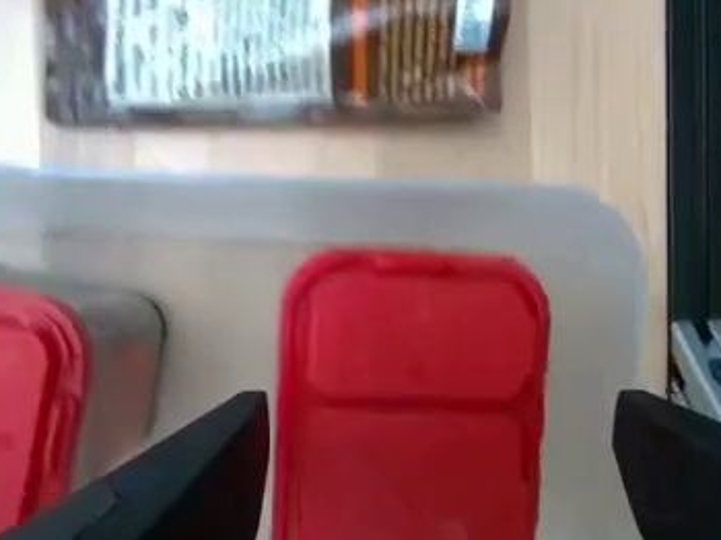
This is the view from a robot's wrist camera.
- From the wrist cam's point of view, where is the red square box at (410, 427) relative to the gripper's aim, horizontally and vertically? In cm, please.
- left 0.4 cm and down 0.2 cm
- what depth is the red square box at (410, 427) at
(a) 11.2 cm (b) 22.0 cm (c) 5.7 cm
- (a)
